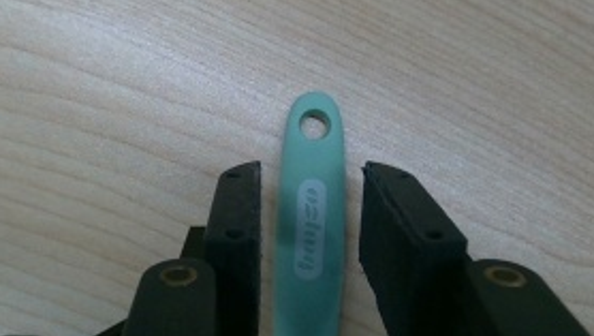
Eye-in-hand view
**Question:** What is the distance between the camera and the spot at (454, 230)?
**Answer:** ~7.6 cm

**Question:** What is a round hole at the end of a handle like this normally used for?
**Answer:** It is normally used to hang the item on a hook when it isn't in use.

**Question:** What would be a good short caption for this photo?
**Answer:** Green handle between black gripper fingers

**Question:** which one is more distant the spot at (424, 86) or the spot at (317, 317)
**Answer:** the spot at (424, 86)

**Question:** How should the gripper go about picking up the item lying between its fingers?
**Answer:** Close the fingers evenly on its two long sides, then lift it gently off the surface.

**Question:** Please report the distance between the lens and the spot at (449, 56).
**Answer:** ~12.8 cm

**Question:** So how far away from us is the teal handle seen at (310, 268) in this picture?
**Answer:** ~9.7 cm

